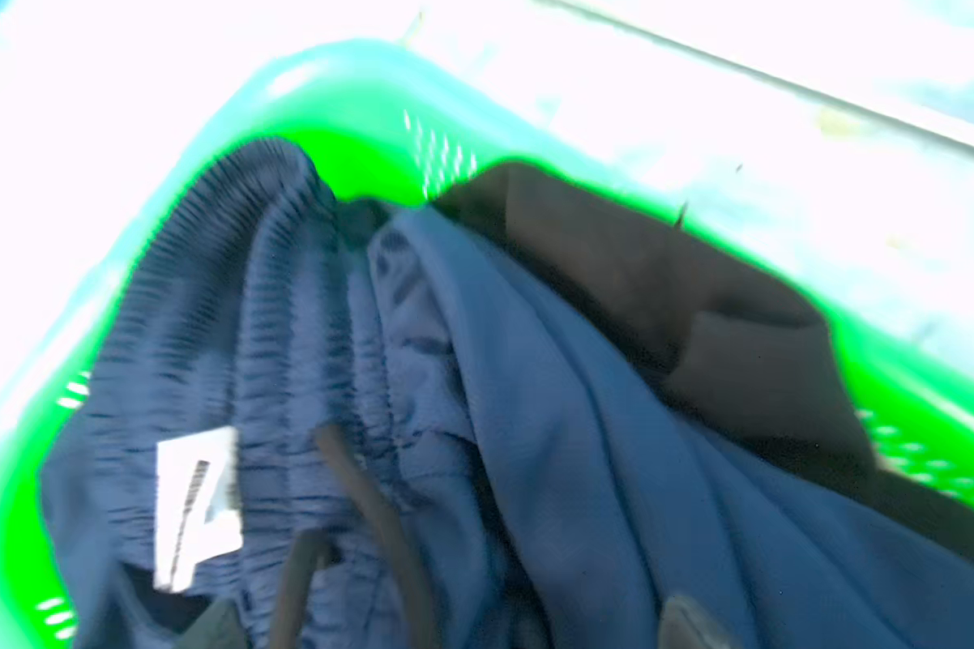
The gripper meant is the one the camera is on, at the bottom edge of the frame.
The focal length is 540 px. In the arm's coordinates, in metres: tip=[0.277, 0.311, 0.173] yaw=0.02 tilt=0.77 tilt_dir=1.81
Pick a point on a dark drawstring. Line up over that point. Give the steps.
Dark drawstring: pixel (411, 600)
Spot straight below the gripper: (464, 598)
Offset right in the picture ≈ -0.011 m
Offset up in the picture ≈ 0.000 m
Picture right, in the arm's axes = (cos(yaw), sin(yaw)) = (cos(0.02), sin(0.02)) = (1.000, 0.020)
Picture up, in the arm's axes = (-sin(yaw), cos(yaw)) = (-0.020, 1.000)
Move = offset right × picture right + offset up × picture up = -0.011 × (1.000, 0.020) + 0.000 × (-0.020, 1.000) = (-0.011, 0.000) m
New position = tip + move = (0.277, 0.311) + (-0.011, 0.000) = (0.266, 0.311) m
Distance to move = √((-0.011)² + 0.000²) = 0.011 m
Lined up before moving (within 0.02 m)? 0.011 < 0.02, so yes
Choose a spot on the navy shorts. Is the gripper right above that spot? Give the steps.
Navy shorts: pixel (680, 476)
Spot straight below the gripper: (464, 598)
Offset right in the picture ≈ 0.049 m
Offset up in the picture ≈ 0.025 m
Picture right, in the arm's axes = (cos(yaw), sin(yaw)) = (cos(0.02), sin(0.02)) = (1.000, 0.020)
Picture up, in the arm's axes = (-sin(yaw), cos(yaw)) = (-0.020, 1.000)
Move = offset right × picture right + offset up × picture up = 0.049 × (1.000, 0.020) + 0.025 × (-0.020, 1.000) = (0.049, 0.026) m
New position = tip + move = (0.277, 0.311) + (0.049, 0.026) = (0.326, 0.337) m
Distance to move = √(0.049² + 0.026²) = 0.055 m
Lined up (within 0.02 m)? 0.055 ≥ 0.02, so no
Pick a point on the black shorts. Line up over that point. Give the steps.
Black shorts: pixel (680, 298)
Spot straight below the gripper: (464, 598)
Offset right in the picture ≈ 0.058 m
Offset up in the picture ≈ 0.071 m
Picture right, in the arm's axes = (cos(yaw), sin(yaw)) = (cos(0.02), sin(0.02)) = (1.000, 0.020)
Picture up, in the arm's axes = (-sin(yaw), cos(yaw)) = (-0.020, 1.000)
Move = offset right × picture right + offset up × picture up = 0.058 × (1.000, 0.020) + 0.071 × (-0.020, 1.000) = (0.057, 0.072) m
New position = tip + move = (0.277, 0.311) + (0.057, 0.072) = (0.334, 0.383) m
Distance to move = √(0.057² + 0.072²) = 0.092 m
Lined up before moving (within 0.02 m)? 0.092 ≥ 0.02, so no
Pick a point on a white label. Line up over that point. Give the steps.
White label: pixel (200, 508)
Spot straight below the gripper: (464, 598)
Offset right in the picture ≈ -0.070 m
Offset up in the picture ≈ 0.016 m
Picture right, in the arm's axes = (cos(yaw), sin(yaw)) = (cos(0.02), sin(0.02)) = (1.000, 0.020)
Picture up, in the arm's axes = (-sin(yaw), cos(yaw)) = (-0.020, 1.000)
Move = offset right × picture right + offset up × picture up = -0.070 × (1.000, 0.020) + 0.016 × (-0.020, 1.000) = (-0.070, 0.015) m
New position = tip + move = (0.277, 0.311) + (-0.070, 0.015) = (0.207, 0.326) m
Distance to move = √((-0.070)² + 0.015²) = 0.072 m
Lined up before moving (within 0.02 m)? 0.072 ≥ 0.02, so no
